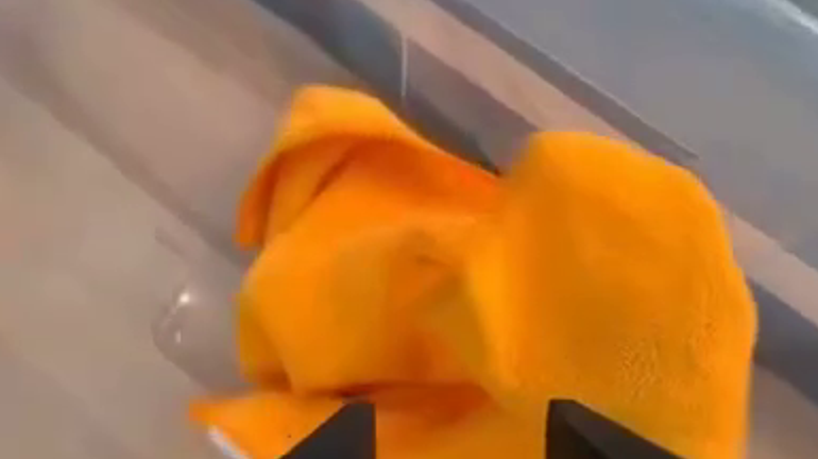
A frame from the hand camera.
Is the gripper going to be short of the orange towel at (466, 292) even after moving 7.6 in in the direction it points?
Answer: no
